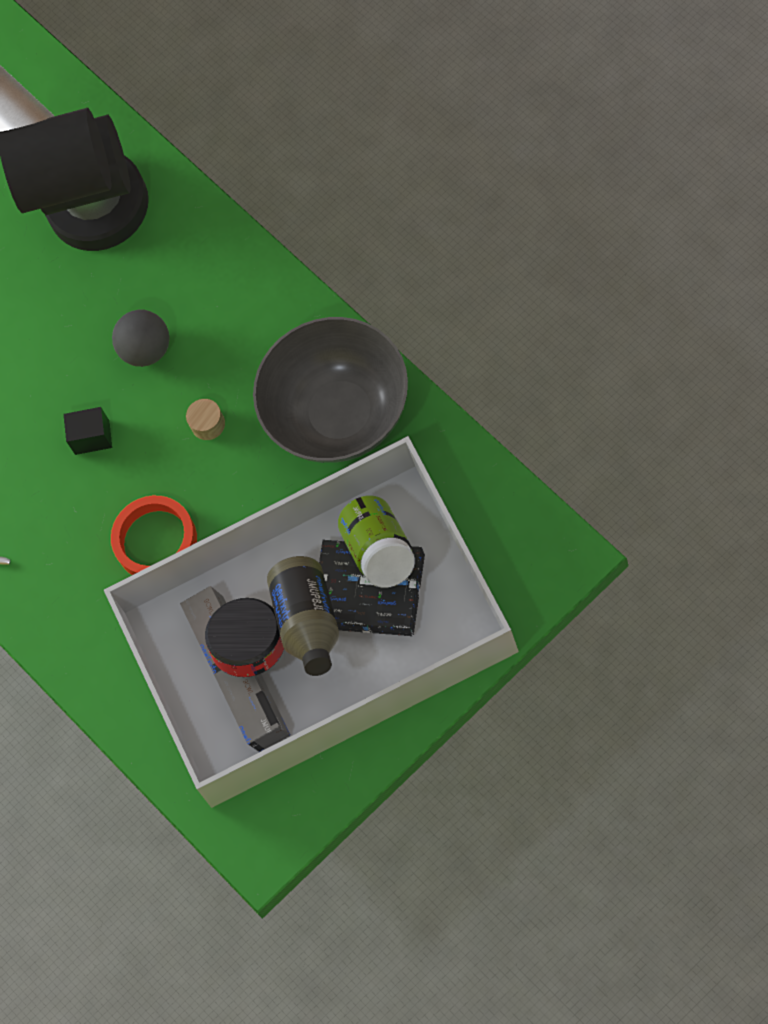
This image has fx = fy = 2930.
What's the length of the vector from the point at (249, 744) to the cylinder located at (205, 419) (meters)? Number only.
0.40
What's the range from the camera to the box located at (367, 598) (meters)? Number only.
3.26
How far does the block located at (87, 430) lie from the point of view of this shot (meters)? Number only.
3.38
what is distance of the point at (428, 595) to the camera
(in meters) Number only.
3.28
